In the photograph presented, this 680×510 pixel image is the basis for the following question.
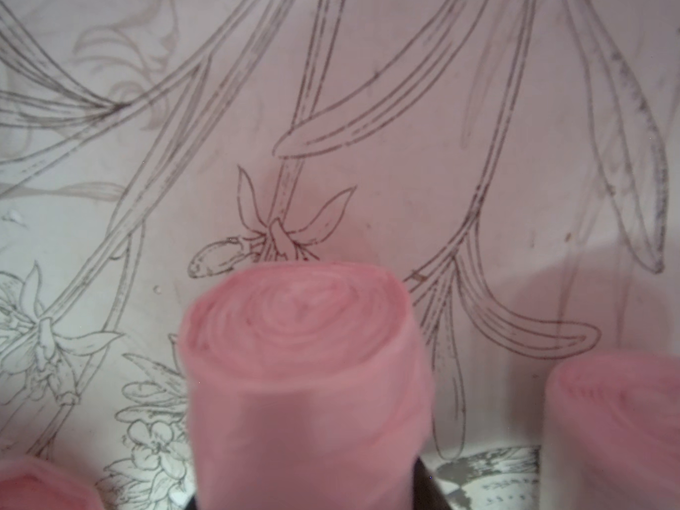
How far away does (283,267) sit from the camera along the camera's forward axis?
0.281 feet

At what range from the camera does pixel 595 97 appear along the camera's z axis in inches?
3.15

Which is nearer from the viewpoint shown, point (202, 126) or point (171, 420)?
point (202, 126)

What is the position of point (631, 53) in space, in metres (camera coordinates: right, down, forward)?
(0.063, -0.041, 0.078)

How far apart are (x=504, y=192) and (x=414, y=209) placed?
0.022m

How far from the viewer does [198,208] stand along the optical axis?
0.084 meters

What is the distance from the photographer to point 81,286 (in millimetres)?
89

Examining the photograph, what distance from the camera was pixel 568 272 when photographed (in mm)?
90

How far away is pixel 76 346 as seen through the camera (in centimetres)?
9.4

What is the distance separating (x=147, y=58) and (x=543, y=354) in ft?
0.400

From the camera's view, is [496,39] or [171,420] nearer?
[496,39]

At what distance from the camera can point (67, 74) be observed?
76mm

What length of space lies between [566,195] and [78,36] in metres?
0.120

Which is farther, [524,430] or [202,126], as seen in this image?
[524,430]

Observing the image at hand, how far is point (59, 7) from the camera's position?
0.072 metres

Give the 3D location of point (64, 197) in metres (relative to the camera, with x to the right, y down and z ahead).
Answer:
(-0.072, -0.014, 0.083)

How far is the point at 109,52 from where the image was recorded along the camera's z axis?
0.075 m

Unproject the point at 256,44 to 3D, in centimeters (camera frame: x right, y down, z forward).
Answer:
(-1.9, -4.4, 7.5)

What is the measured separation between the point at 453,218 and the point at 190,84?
0.070m

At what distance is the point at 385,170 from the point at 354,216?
0.013 metres

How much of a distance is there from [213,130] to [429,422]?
0.306ft
